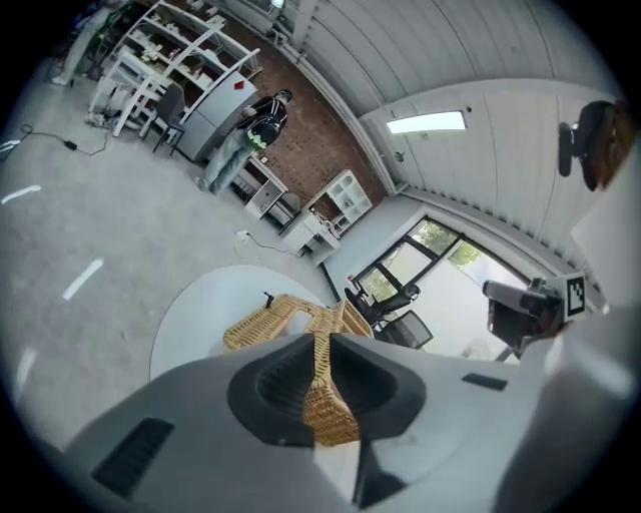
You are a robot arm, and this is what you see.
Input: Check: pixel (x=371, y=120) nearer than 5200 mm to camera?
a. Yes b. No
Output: a. Yes
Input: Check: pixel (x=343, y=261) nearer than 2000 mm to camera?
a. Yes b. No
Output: b. No
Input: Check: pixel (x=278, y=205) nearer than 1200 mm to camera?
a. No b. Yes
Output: a. No
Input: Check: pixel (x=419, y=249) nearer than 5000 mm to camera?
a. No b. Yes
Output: b. Yes
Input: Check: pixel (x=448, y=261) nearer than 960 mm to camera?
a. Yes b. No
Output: b. No
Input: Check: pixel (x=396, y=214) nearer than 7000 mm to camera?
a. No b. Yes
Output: b. Yes
